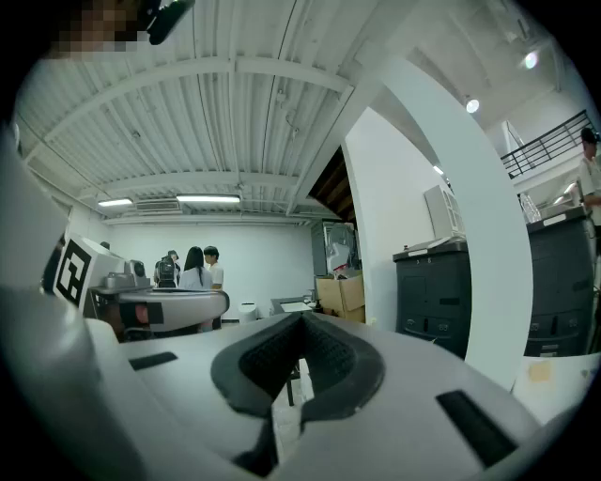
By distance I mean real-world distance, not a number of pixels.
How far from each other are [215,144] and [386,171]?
7.257 ft

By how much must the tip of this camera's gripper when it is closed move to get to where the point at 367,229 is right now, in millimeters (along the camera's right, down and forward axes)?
(562, -152, 1034)

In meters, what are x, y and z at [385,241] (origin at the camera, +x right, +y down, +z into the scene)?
(0.754, 0.005, 1.178)

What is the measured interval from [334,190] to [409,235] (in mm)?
1535

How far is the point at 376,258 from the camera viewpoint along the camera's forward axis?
3.627ft

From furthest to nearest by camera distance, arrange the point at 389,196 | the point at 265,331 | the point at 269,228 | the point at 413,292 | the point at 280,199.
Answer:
the point at 269,228
the point at 280,199
the point at 389,196
the point at 413,292
the point at 265,331

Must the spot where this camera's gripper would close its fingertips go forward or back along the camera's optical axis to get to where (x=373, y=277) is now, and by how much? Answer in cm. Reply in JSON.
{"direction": "forward", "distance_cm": 95.4}

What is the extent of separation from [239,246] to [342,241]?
99.51 inches

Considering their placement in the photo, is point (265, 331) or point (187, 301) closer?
point (265, 331)

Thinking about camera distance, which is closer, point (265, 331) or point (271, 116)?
point (265, 331)

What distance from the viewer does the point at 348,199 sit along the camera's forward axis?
2.423 metres

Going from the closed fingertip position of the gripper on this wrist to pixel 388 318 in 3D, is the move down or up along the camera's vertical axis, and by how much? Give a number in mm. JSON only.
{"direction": "down", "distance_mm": 619}

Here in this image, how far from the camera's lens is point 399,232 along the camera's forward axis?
1.272 m

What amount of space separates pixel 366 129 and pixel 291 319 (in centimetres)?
240.7

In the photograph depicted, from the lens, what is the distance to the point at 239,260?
3297 mm

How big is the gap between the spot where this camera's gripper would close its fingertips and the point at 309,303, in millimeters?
1569

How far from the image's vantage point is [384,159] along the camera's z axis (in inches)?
59.43

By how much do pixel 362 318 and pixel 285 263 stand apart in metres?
2.693

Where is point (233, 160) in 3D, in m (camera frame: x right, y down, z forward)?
(-1.067, -1.255, 1.885)

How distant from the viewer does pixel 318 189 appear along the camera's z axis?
258.4cm

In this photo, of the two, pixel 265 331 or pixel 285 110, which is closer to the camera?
pixel 265 331

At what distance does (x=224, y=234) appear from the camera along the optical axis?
3.324 m

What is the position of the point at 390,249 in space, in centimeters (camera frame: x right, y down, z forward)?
(80.6, 7.4, 117.9)

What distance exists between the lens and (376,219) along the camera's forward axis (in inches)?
47.16

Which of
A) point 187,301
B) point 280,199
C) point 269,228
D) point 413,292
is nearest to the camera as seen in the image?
point 187,301

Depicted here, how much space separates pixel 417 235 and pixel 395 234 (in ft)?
1.409

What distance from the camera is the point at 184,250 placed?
292.1 centimetres
